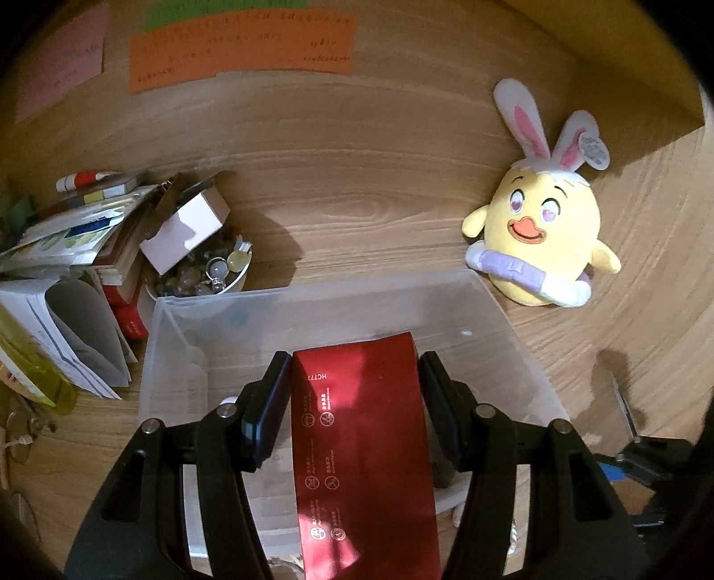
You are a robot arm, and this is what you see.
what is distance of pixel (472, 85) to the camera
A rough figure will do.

About 22 centimeters

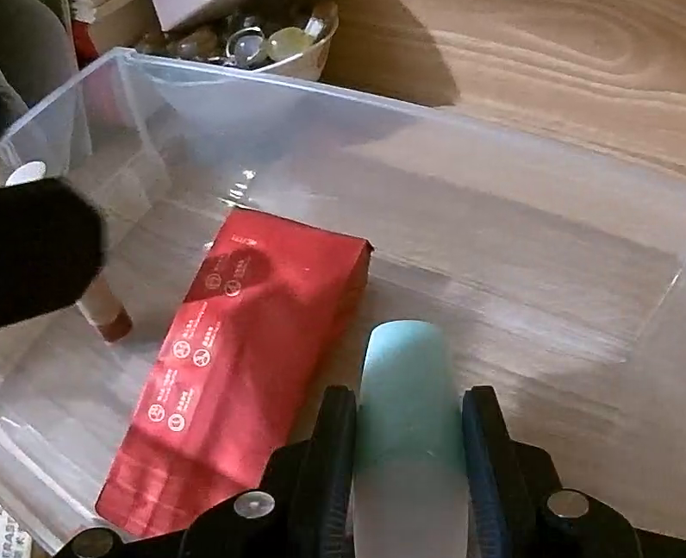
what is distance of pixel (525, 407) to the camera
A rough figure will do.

About 18 centimeters

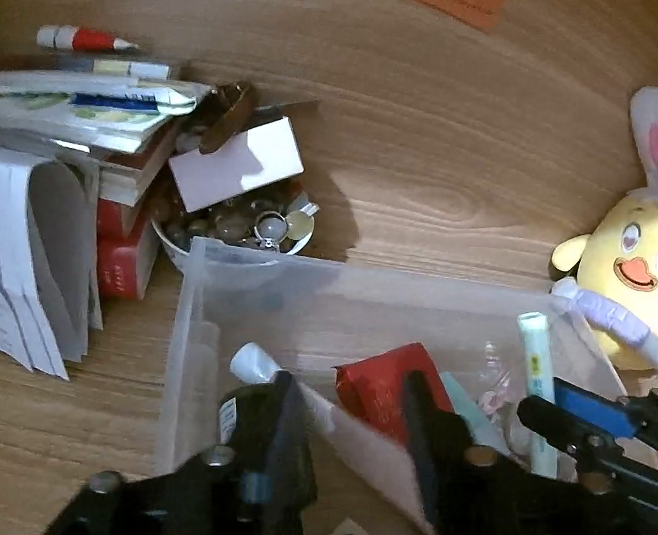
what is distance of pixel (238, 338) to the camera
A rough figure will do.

About 23 centimeters

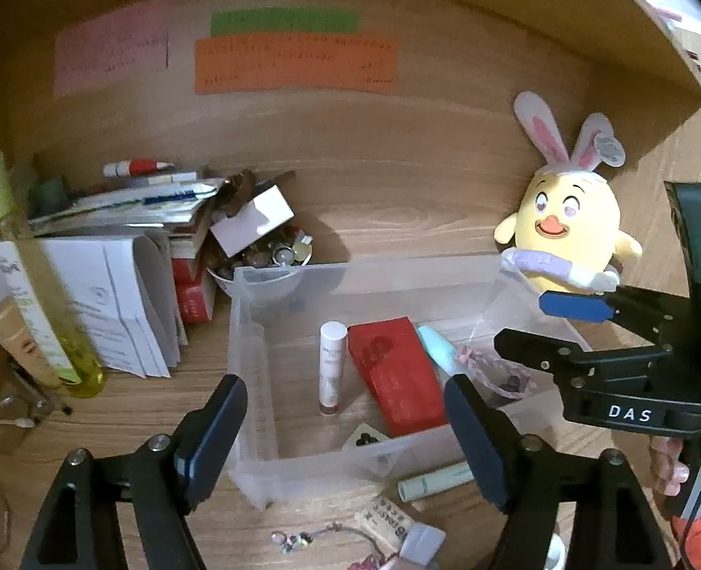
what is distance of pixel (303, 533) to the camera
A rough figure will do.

About 15 centimeters

